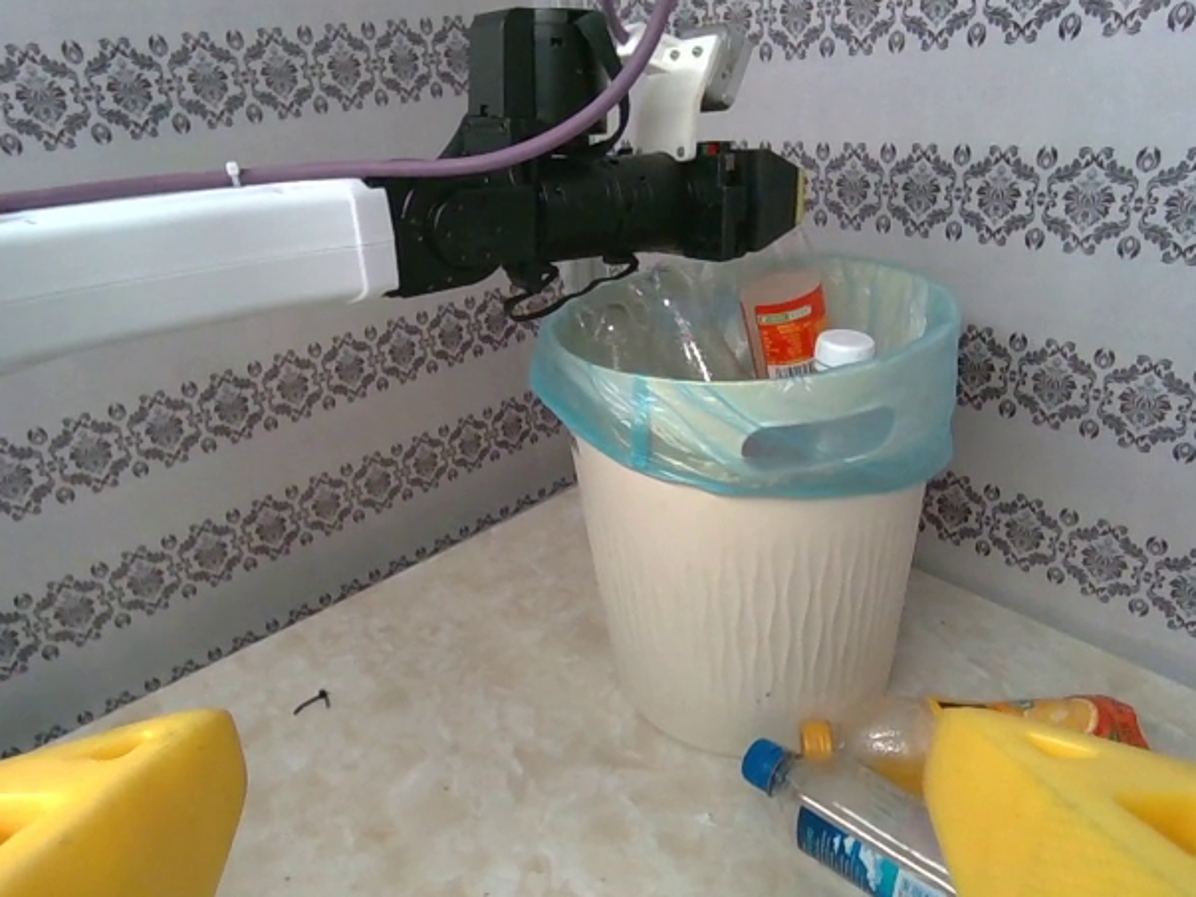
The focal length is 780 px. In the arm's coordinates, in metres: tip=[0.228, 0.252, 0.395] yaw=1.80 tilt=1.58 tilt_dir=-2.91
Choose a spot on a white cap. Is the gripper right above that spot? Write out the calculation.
White cap: pixel (845, 346)
Where the gripper would land: below the picture
Offset right in the picture ≈ 0.136 m
Offset up in the picture ≈ 0.338 m
Picture right, in the arm's axes = (cos(yaw), sin(yaw)) = (cos(1.80), sin(1.80)) = (-0.227, 0.974)
Picture up, in the arm's axes = (-sin(yaw), cos(yaw)) = (-0.974, -0.227)
Move = offset right * picture right + offset up * picture up = 0.136 * (-0.227, 0.974) + 0.338 * (-0.974, -0.227) = (-0.360, 0.056) m
Target = tip + move = (0.228, 0.252) + (-0.360, 0.056) = (-0.132, 0.308) m
Length of the move = sqrt((-0.360)^2 + 0.056^2) = 0.364 m
Lined up (within 0.02 m)? 0.364 >= 0.02, so no
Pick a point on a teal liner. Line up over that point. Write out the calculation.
Teal liner: pixel (752, 445)
Where the gripper would land: below the picture
Offset right in the picture ≈ 0.080 m
Offset up in the picture ≈ 0.311 m
Picture right, in the arm's axes = (cos(yaw), sin(yaw)) = (cos(1.80), sin(1.80)) = (-0.227, 0.974)
Picture up, in the arm's axes = (-sin(yaw), cos(yaw)) = (-0.974, -0.227)
Move = offset right * picture right + offset up * picture up = 0.080 * (-0.227, 0.974) + 0.311 * (-0.974, -0.227) = (-0.321, 0.007) m
Target = tip + move = (0.228, 0.252) + (-0.321, 0.007) = (-0.093, 0.259) m
Length of the move = sqrt((-0.321)^2 + 0.007^2) = 0.321 m
Lined up already (within 0.02 m)? 0.321 >= 0.02, so no
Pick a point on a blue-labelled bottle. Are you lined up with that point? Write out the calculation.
Blue-labelled bottle: pixel (847, 832)
Where the gripper would land: below the picture
Offset right in the picture ≈ 0.120 m
Offset up in the picture ≈ 0.240 m
Picture right, in the arm's axes = (cos(yaw), sin(yaw)) = (cos(1.80), sin(1.80)) = (-0.227, 0.974)
Picture up, in the arm's axes = (-sin(yaw), cos(yaw)) = (-0.974, -0.227)
Move = offset right * picture right + offset up * picture up = 0.120 * (-0.227, 0.974) + 0.240 * (-0.974, -0.227) = (-0.261, 0.062) m
Target = tip + move = (0.228, 0.252) + (-0.261, 0.062) = (-0.033, 0.314) m
Length of the move = sqrt((-0.261)^2 + 0.062^2) = 0.268 m
Lined up (within 0.02 m)? 0.268 >= 0.02, so no
